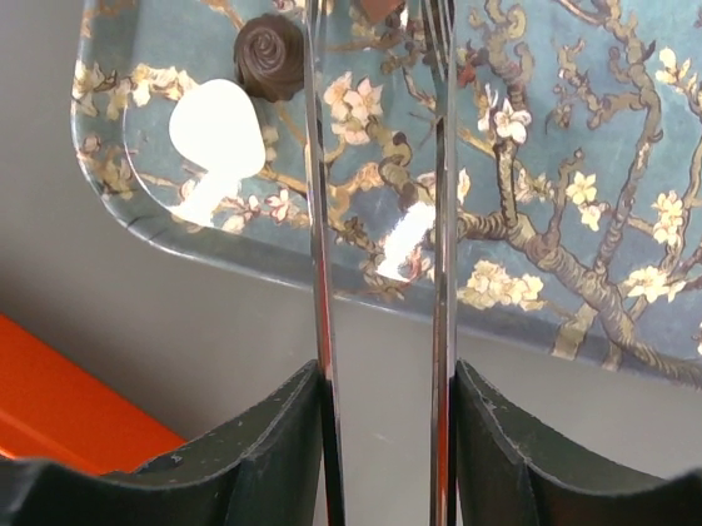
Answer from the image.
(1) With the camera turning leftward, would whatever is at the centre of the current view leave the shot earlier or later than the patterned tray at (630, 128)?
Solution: later
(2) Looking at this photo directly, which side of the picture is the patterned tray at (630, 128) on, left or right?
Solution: right
